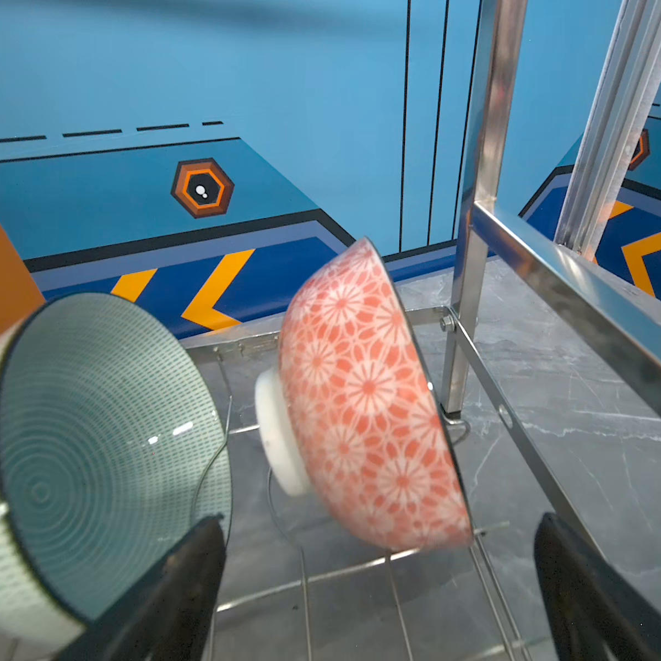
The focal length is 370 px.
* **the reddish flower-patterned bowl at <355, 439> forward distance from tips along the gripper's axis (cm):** 1.6
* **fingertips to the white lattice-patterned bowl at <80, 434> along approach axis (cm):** 5.3
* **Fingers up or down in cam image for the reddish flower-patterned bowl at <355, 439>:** up
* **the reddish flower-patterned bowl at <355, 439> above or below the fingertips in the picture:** above
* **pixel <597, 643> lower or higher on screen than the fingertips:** lower
